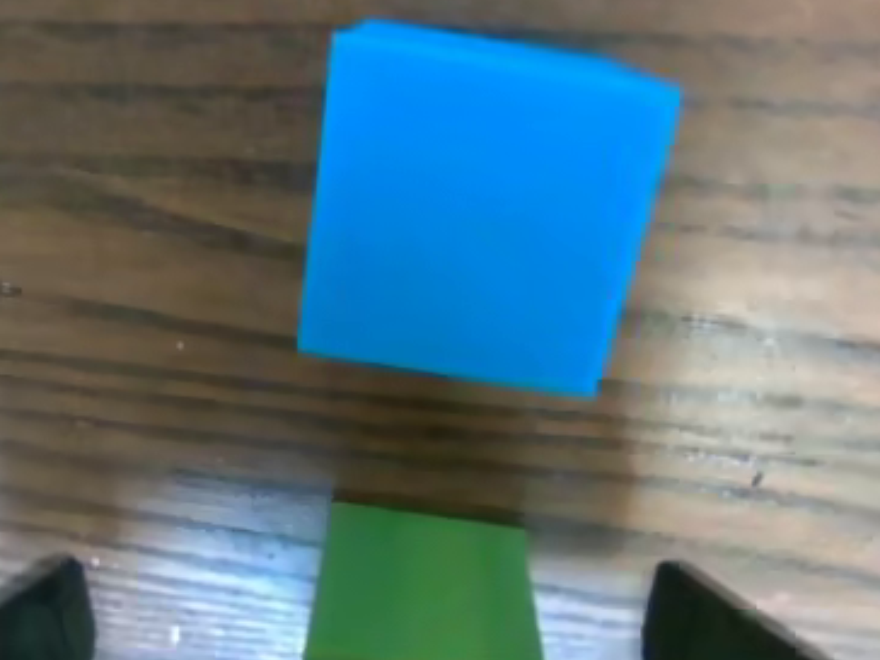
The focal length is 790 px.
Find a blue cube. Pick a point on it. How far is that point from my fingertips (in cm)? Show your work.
Where the fingertips would meet: pixel (368, 599), depth: about 9.9 cm
Blue cube: pixel (496, 141), depth: about 6.2 cm
Ahead = object depth - fingertip depth = 6.2 - 9.9 = -3.7 cm
Right of the fingertips: about 1.0 cm
Down from the fingertips: about -4.7 cm
Total distance = sqrt(ahead^2 + right^2 + down^2) = sqrt((-3.7)^2 + 1.0^2 + (-4.7)^2) = 6.1 cm
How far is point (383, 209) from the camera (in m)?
0.07
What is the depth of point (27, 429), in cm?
10.5
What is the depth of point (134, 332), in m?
0.10
